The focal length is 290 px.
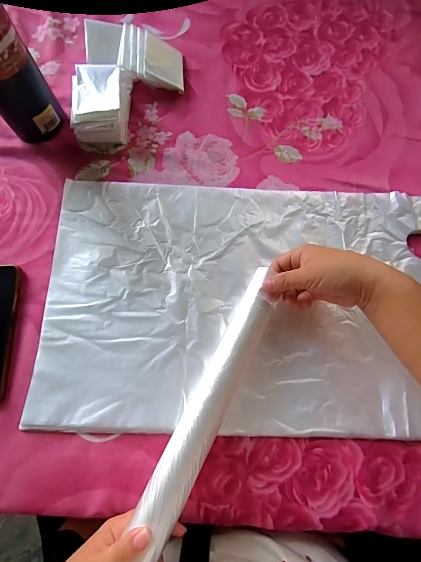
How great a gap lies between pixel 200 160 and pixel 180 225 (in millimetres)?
109

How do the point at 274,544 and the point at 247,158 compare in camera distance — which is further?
the point at 247,158

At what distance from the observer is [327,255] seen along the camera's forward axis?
0.30 m

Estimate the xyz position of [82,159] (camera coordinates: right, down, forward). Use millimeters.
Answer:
(-184, -175, 418)

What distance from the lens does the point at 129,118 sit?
438 millimetres

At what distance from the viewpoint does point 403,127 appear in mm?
443

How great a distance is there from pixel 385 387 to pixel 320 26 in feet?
1.90

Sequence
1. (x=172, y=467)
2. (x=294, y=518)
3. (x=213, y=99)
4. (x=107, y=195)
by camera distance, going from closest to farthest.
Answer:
(x=172, y=467), (x=294, y=518), (x=107, y=195), (x=213, y=99)

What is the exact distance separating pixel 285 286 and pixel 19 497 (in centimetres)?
36.3

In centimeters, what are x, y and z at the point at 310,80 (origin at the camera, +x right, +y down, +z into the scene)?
(16.0, -32.0, 46.6)

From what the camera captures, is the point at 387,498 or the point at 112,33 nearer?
the point at 387,498

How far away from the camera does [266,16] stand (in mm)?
499

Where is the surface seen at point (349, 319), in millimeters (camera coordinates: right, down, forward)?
(170, 47, 357)

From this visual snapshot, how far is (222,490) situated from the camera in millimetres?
312

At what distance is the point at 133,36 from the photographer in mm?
428

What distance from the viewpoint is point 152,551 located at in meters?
0.25

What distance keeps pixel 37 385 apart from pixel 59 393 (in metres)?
0.03

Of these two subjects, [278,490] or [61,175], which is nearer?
[278,490]

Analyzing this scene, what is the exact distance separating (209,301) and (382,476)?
0.877 ft

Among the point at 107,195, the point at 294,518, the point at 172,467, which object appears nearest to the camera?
the point at 172,467

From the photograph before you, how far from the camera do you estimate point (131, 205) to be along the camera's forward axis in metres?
0.39

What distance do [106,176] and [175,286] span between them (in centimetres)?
19.1

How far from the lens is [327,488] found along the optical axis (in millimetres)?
312
